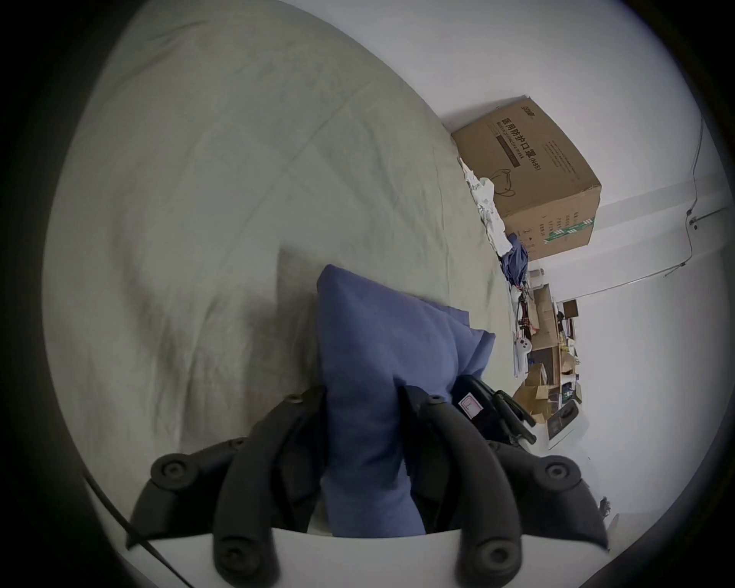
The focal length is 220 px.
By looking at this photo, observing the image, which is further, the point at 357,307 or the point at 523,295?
the point at 523,295

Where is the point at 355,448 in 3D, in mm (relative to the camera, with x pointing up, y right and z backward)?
(-74, -6, -87)

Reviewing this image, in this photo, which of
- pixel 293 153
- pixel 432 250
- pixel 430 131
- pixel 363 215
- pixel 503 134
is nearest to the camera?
pixel 293 153

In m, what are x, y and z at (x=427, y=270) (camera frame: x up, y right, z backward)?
(0.027, 0.066, -0.234)

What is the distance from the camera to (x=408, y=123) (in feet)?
1.177

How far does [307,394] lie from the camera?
0.306 feet

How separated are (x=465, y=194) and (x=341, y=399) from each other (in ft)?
2.016

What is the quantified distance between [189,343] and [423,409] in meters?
0.104

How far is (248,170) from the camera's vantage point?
106mm

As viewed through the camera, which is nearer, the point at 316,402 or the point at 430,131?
the point at 316,402

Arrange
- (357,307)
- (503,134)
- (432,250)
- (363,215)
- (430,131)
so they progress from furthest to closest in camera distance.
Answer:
(503,134) > (430,131) > (432,250) > (363,215) > (357,307)

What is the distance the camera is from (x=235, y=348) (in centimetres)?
8.6

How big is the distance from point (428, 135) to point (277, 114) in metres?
0.473

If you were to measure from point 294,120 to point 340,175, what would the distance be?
0.068 metres

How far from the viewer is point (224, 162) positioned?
0.309 feet

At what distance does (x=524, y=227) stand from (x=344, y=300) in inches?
34.97

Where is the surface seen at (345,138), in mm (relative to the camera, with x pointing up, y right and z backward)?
(159, -23, -183)

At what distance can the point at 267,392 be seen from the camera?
92 mm

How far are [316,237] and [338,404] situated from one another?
0.328 ft

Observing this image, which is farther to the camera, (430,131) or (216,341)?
(430,131)

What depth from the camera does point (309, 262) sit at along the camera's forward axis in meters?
0.128

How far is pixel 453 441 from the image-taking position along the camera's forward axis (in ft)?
0.194

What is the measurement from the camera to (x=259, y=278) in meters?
0.103
